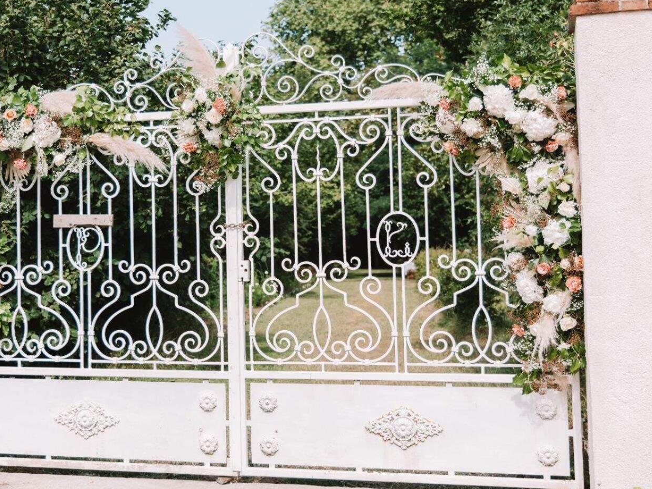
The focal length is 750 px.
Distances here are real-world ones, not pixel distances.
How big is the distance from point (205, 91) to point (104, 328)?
5.28 feet

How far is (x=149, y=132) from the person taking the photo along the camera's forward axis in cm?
471

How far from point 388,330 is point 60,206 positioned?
788 cm

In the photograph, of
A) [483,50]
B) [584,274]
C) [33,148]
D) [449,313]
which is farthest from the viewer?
[449,313]

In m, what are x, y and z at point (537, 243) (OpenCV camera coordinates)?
(1.14, 0.00, 4.13)

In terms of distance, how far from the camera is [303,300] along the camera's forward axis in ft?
53.8

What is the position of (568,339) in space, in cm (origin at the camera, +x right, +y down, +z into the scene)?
(130, 51, 412)

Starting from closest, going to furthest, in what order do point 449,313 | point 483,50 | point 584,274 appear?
point 584,274, point 483,50, point 449,313

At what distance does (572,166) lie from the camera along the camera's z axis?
13.5 feet

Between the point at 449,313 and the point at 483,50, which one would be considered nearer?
the point at 483,50

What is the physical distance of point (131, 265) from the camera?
15.3 ft

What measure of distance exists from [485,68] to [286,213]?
9698mm

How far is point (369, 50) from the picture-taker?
2489 cm

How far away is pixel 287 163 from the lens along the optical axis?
12347 mm

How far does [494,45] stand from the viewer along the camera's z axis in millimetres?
8807

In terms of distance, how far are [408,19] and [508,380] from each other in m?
10.8

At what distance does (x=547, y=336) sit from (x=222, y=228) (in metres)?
1.99

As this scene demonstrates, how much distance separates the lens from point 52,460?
187 inches

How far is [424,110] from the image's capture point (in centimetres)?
444

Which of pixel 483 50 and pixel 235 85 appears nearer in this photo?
pixel 235 85

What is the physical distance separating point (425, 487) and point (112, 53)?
488cm

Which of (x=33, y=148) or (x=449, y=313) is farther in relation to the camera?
(x=449, y=313)

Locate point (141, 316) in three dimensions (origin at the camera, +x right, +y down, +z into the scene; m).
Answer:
(-1.93, 0.75, 7.83)
